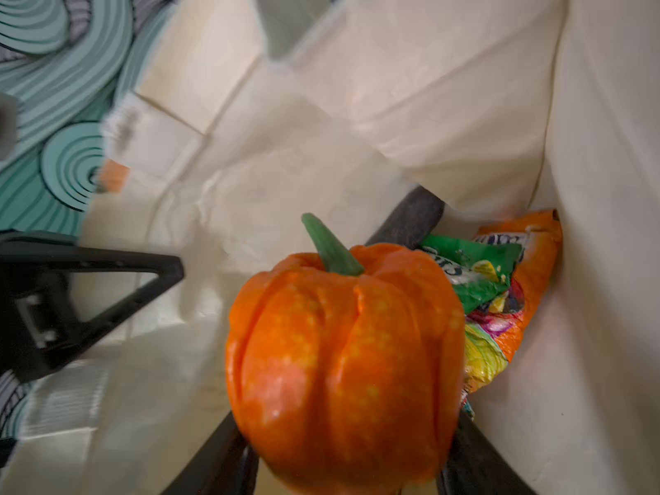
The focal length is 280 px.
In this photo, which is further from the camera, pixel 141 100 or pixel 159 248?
pixel 159 248

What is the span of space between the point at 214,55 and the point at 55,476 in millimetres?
201

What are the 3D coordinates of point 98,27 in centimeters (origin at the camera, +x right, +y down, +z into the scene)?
(-30.0, -26.9, 37.5)

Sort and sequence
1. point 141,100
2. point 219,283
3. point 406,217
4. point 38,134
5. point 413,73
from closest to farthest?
1. point 413,73
2. point 141,100
3. point 219,283
4. point 406,217
5. point 38,134

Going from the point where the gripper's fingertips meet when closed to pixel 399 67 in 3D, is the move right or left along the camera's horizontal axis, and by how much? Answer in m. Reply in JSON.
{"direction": "right", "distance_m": 0.021}

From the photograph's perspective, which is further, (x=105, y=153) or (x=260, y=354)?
(x=105, y=153)

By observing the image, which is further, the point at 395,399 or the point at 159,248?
the point at 159,248

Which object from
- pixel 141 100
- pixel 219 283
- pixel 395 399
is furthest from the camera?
pixel 219 283

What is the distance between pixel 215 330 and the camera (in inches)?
8.51

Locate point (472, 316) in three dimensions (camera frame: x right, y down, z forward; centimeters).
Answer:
(10.3, 4.7, 19.6)

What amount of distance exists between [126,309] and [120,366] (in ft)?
0.112

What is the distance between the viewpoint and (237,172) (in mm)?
178

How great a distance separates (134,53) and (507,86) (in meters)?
0.503

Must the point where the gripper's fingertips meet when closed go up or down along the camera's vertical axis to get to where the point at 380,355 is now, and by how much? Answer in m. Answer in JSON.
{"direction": "up", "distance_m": 0.027}

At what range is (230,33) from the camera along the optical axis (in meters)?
0.106

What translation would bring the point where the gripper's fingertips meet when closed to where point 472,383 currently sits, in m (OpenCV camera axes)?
(0.089, 0.034, 0.083)

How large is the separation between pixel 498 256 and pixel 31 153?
22.35 inches

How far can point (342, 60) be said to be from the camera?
0.339ft

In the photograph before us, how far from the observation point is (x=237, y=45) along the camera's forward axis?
0.110 metres

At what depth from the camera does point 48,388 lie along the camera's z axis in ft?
0.525

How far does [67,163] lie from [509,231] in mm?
563

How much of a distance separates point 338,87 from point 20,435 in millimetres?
220

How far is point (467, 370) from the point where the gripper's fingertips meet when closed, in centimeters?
12.6

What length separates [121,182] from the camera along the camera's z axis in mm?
152

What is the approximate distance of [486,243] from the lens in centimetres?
22.1

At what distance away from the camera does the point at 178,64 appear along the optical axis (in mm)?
115

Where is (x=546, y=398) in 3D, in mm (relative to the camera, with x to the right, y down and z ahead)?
(126, 82, 157)
